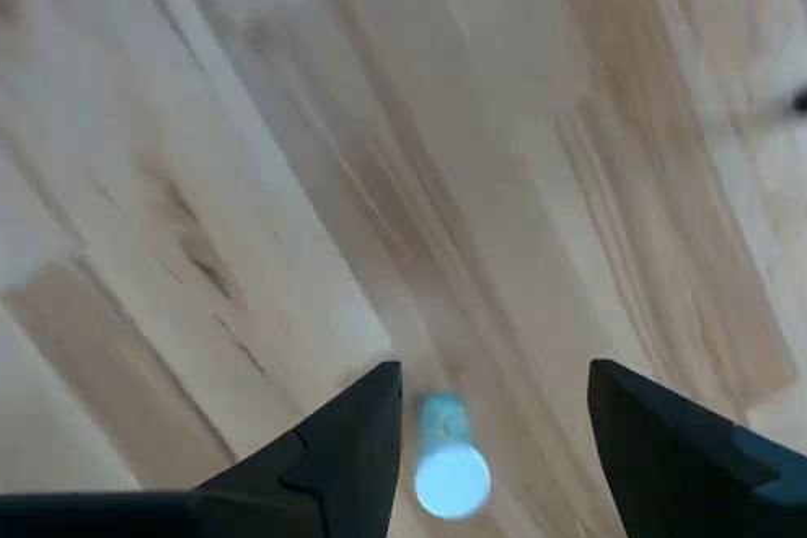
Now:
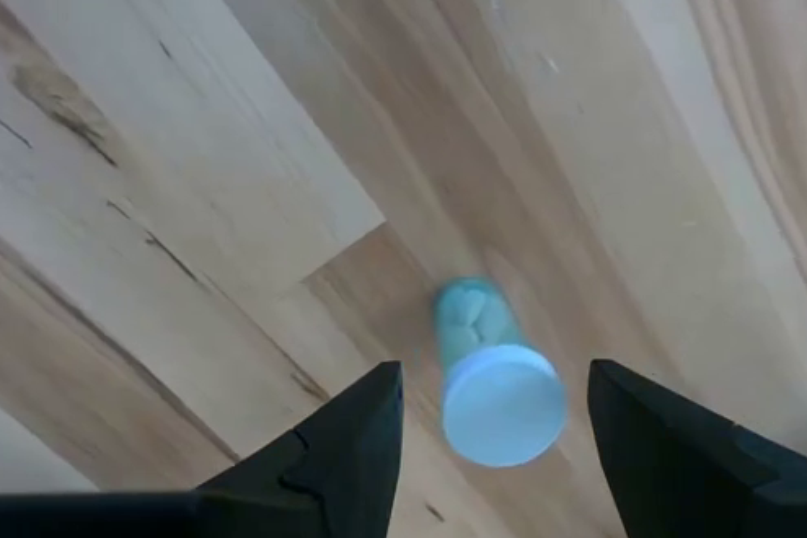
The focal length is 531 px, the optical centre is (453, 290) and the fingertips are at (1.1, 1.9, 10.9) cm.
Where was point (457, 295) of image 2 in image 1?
[435, 403]
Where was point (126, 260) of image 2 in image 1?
[221, 357]
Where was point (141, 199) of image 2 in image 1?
[240, 321]
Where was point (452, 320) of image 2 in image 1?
[430, 419]
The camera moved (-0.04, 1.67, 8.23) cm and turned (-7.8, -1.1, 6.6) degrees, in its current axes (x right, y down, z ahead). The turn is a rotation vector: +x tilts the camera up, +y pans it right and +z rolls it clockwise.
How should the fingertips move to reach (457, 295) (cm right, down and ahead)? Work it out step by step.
Match in image 1: (435, 403)
Lens distortion: small
Without the rotation = (435, 403) rotated by (7.8, 1.1, -6.6) degrees = (454, 330)
Shift in y = 330 - 295 = 35 px
Pixels from centre = 330 - 290 = 40 px
Depth = (focal length × move down - pixels from centre × move ahead) / shift = (531 × 1.67 - 40 × 8.23) / 35 = (886.77 - 329.2) / 35 = 557.57 / 35 = 15.9 cm
Right of the camera = (x - centre x) × depth / focal length = (457 - 453) × 15.9 / 531 = 0.1 cm
Down from the camera = (y - centre y) × depth / focal length = (295 - 290) × 15.9 / 531 = 0.1 cm
Offset = (right, down, depth) - fingertips = (0.1, 0.1, 15.9) - (1.1, 1.9, 10.9) = (-1.0, -1.8, 5.0) cm
Between the fingers? no
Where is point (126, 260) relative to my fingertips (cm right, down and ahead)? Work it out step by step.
Match in image 1: (221, 357)
Lens distortion: small
Without the rotation = (221, 357) rotated by (7.8, 1.1, -6.6) degrees = (240, 309)
Shift in x = 240 - 126 = 114 px
Pixels from centre = 240 - 453 = -213 px
Depth = (focal length × move right - pixels from centre × move ahead) / shift = (531 × (-0.04) - (-213) × 8.23) / 114 = (-21.24 - (-1752.99)) / 114 = 1731.75 / 114 = 15.2 cm
Right of the camera = (x - centre x) × depth / focal length = (126 - 453) × 15.2 / 531 = -9.4 cm
Down from the camera = (y - centre y) × depth / focal length = (260 - 290) × 15.2 / 531 = -0.9 cm
Offset = (right, down, depth) - fingertips = (-9.4, -0.9, 15.2) - (1.1, 1.9, 10.9) = (-10.5, -2.8, 4.3) cm
Between the fingers? no
